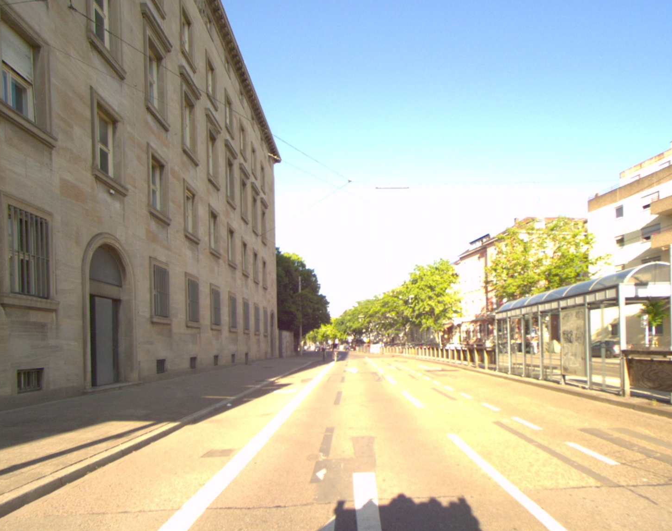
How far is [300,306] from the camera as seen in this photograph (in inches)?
2115

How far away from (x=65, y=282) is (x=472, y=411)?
10.8 metres

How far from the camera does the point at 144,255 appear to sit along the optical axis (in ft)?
51.7

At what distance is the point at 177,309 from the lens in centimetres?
1802

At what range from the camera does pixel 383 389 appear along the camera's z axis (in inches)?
556

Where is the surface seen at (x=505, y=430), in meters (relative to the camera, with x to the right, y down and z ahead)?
(3.05, 2.94, 7.04)

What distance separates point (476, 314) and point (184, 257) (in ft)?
178

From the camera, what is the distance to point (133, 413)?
9.39 m

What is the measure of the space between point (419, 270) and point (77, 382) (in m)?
61.7

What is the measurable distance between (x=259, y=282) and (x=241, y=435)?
26769 mm

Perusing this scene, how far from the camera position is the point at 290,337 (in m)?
50.7

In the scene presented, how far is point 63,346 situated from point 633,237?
145 feet

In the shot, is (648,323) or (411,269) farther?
(411,269)

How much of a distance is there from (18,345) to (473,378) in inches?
582

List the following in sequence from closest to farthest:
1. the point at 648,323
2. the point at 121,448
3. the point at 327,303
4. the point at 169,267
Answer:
1. the point at 121,448
2. the point at 169,267
3. the point at 648,323
4. the point at 327,303

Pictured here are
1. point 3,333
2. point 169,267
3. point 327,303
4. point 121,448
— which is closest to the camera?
point 121,448

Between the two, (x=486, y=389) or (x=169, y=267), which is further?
(x=169, y=267)

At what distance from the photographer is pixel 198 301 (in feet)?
66.9

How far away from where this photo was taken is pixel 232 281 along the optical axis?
26651mm

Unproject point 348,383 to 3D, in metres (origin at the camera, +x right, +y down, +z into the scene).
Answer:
(0.50, 4.77, 16.46)

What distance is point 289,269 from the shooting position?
58.0 m

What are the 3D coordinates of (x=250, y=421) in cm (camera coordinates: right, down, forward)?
(-191, 346, 893)
